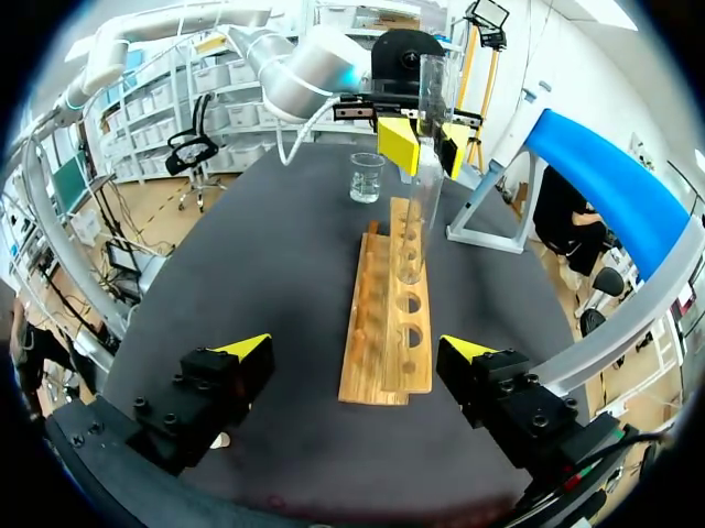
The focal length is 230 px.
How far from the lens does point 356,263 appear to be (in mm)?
332

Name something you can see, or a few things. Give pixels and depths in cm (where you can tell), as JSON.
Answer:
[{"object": "rack", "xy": [388, 330], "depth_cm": 17.0}, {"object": "test tube", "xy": [423, 164], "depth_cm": 12.1}, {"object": "glass beaker", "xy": [368, 175]}]

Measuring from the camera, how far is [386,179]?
1.722 feet

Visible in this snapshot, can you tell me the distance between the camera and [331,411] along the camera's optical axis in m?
0.190

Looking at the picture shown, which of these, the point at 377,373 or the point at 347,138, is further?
the point at 347,138

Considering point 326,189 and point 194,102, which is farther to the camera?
point 194,102

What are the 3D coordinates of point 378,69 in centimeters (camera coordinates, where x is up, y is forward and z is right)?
(17.2, 16.3, 2.0)

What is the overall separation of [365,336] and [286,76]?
1.203 feet

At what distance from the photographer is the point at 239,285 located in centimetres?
28.9

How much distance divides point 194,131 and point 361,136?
5.051ft

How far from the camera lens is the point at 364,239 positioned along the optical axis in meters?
0.352

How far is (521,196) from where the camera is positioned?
1957mm

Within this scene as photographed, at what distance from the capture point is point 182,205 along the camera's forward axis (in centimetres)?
165.0

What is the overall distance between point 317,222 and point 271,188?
0.168m

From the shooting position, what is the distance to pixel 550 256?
1.599 m

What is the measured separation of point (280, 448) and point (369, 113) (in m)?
0.319

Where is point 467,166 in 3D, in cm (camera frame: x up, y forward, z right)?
(25.5, 56.9, 31.2)

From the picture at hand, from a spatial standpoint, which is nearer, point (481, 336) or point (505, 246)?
point (481, 336)
